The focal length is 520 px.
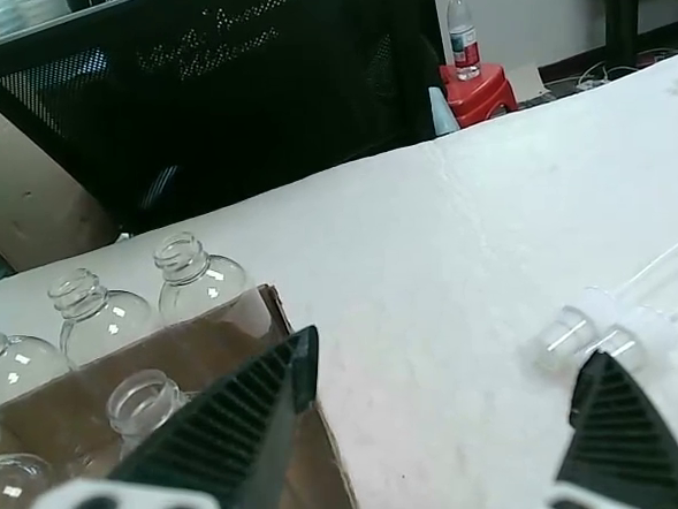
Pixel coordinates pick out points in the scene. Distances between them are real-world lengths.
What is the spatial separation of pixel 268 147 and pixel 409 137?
19.6 centimetres

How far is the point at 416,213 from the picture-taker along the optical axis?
0.398 meters

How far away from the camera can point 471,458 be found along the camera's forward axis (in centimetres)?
23.6

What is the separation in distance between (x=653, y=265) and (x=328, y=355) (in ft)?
0.630

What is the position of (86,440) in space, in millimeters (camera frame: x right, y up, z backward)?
(-138, -102, -286)

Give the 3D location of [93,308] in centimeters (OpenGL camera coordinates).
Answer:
(-10.0, -2.2, -21.4)

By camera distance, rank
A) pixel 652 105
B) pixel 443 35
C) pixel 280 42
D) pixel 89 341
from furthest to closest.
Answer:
pixel 443 35 > pixel 280 42 > pixel 652 105 > pixel 89 341

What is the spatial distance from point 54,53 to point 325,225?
0.338 m

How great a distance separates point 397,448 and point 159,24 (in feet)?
1.521

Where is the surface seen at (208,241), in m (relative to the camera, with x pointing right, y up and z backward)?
(-0.116, 0.012, -0.464)

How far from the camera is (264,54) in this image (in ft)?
1.880

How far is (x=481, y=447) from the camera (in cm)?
23.8

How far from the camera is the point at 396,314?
32.0cm

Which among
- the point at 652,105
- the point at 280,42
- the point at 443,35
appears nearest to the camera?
the point at 652,105

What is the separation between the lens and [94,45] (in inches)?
20.64

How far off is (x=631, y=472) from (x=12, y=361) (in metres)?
0.233

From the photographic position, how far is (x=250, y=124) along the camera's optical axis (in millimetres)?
642

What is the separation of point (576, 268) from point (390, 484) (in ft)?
0.542

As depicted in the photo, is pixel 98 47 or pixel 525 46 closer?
pixel 98 47

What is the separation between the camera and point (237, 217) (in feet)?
1.585

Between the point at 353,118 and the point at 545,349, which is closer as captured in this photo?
the point at 545,349

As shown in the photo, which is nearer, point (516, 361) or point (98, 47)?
point (516, 361)

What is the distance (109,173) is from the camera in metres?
0.665
